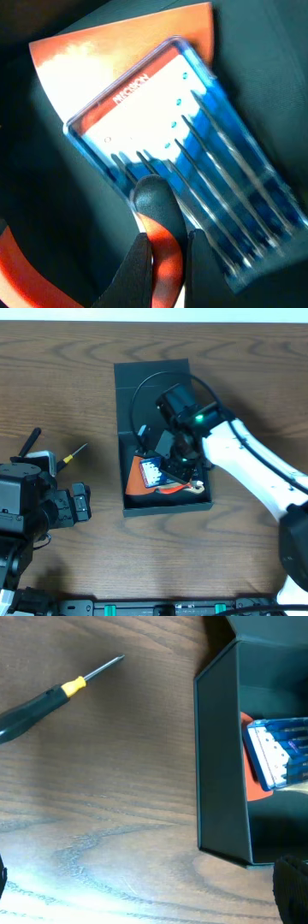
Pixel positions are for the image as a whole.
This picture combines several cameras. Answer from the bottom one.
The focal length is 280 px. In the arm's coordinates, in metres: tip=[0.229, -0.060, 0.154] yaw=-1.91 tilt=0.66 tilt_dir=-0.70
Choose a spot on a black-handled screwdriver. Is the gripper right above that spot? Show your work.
Black-handled screwdriver: pixel (49, 695)
Going straight down, the gripper lands at: (90, 833)
Gap right in the picture ≈ -0.042 m
Gap up in the picture ≈ 0.123 m
Picture right, in the arm's axes = (cos(yaw), sin(yaw)) = (cos(-1.91), sin(-1.91)) = (-0.333, -0.943)
Picture up, in the arm's axes = (-sin(yaw), cos(yaw)) = (0.943, -0.333)
Move = gap right × picture right + gap up × picture up = -0.042 × (-0.333, -0.943) + 0.123 × (0.943, -0.333) = (0.130, -0.001) m
Goal = tip + move = (0.229, -0.060) + (0.130, -0.001) = (0.359, -0.061) m
Distance to move = √(0.130² + (-0.001)²) = 0.130 m
Lined up (within 0.02 m)? 0.130 ≥ 0.02, so no
